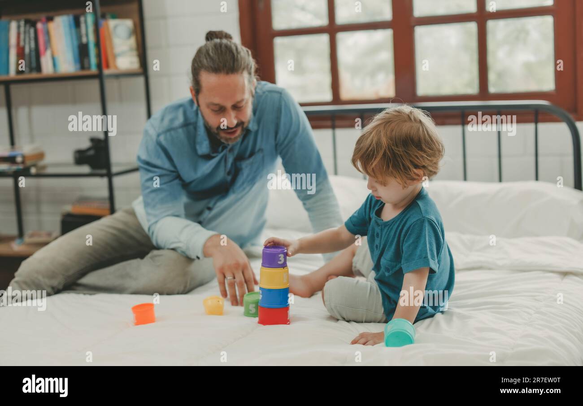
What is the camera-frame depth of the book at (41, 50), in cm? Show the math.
Edge pixels: (38, 20), (45, 73)
True size across the line of sight ≈ 23.6 cm
Apparent size = √((45 − 38)² + (73 − 20)²) = 53 px
Focal length ≈ 610 px
Distance = focal length × true size / apparent size = 610 × 23.6 / 53 = 271.6 cm
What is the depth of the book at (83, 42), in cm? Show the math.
Edge pixels: (79, 15), (86, 69)
True size across the line of sight ≈ 23.9 cm
Apparent size = √((86 − 79)² + (69 − 15)²) = 54 px
Distance = focal length × true size / apparent size = 610 × 23.9 / 54 = 270.0 cm
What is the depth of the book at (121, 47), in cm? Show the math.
Edge pixels: (119, 18), (126, 69)
True size across the line of sight ≈ 23.3 cm
Apparent size = √((126 − 119)² + (69 − 18)²) = 51 px
Distance = focal length × true size / apparent size = 610 × 23.3 / 51 = 278.7 cm
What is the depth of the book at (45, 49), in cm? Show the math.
Edge pixels: (41, 19), (48, 73)
True size across the line of sight ≈ 24.2 cm
Apparent size = √((48 − 41)² + (73 − 19)²) = 54 px
Distance = focal length × true size / apparent size = 610 × 24.2 / 54 = 273.4 cm
